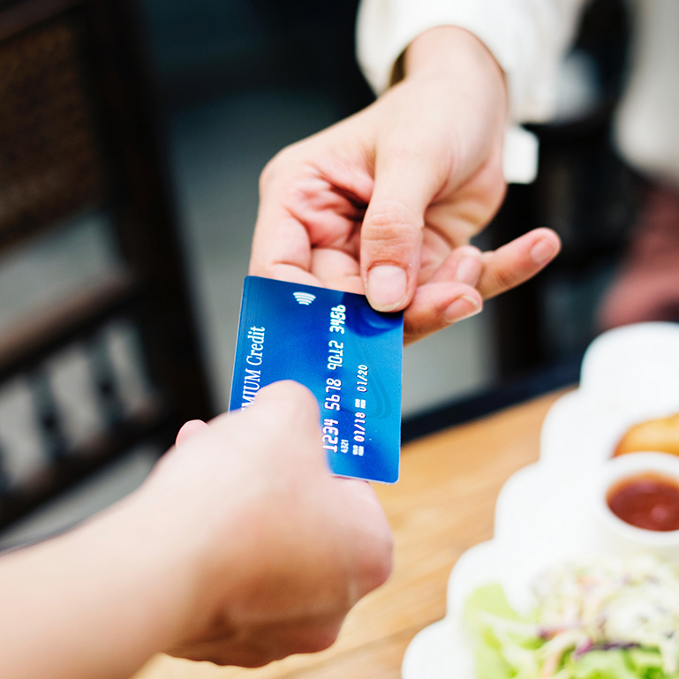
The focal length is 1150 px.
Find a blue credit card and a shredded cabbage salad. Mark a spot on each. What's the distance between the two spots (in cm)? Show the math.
Blue credit card: at (327, 368), depth: about 43.3 cm
Shredded cabbage salad: at (602, 642), depth: about 46.9 cm
Gap across the image: about 15.6 cm
Depth gap = 46.9 - 43.3 = 3.6 cm
Straight-line distance = sqrt(gap across the image^2 + depth gap^2) = sqrt(15.6^2 + 3.6^2) = 16.0 cm
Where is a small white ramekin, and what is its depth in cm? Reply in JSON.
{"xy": [647, 537], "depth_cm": 51.0}
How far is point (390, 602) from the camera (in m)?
0.514
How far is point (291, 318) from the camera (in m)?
0.436
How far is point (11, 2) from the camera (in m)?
0.727
